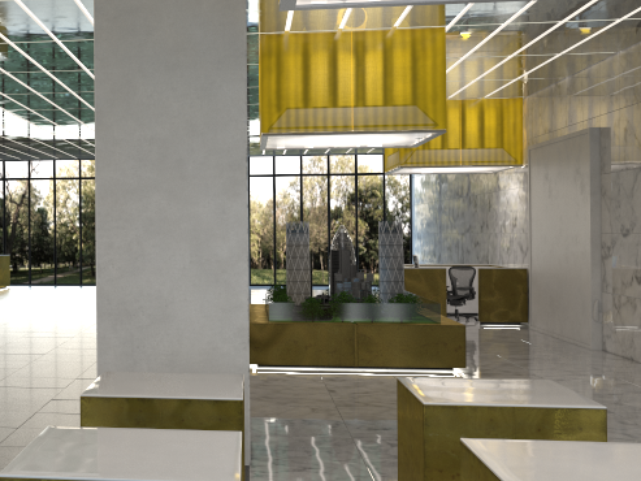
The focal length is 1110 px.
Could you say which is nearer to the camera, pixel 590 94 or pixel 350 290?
pixel 350 290

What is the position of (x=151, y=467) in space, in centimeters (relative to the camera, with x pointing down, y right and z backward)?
(125, -92, -608)

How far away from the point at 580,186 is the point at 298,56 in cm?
840

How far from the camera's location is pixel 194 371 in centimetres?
1181

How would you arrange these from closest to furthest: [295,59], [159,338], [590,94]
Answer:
[159,338]
[295,59]
[590,94]

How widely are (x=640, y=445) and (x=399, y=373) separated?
1277 centimetres

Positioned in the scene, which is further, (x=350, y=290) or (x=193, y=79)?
(x=350, y=290)

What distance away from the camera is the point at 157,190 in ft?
38.6

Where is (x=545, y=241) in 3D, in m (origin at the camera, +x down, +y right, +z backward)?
(0.01, 5.08, -28.47)

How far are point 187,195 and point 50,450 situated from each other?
5.65 meters

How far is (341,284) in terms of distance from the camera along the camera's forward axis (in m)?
22.5

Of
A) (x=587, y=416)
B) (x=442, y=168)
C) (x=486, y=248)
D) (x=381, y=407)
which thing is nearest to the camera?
(x=587, y=416)

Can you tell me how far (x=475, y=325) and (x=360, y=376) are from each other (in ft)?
38.1

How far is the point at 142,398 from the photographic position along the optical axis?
8.73 metres

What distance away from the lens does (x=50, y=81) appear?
2441 centimetres

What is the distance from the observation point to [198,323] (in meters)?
11.8

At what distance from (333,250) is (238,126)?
12.1 metres

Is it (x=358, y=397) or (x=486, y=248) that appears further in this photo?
(x=486, y=248)

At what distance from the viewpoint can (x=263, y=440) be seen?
1334cm

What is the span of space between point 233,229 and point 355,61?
340 inches

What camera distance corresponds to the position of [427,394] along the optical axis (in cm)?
930

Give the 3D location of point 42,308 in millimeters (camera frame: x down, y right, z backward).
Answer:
(2226, -8827, -34927)

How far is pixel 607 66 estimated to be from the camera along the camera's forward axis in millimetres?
24330
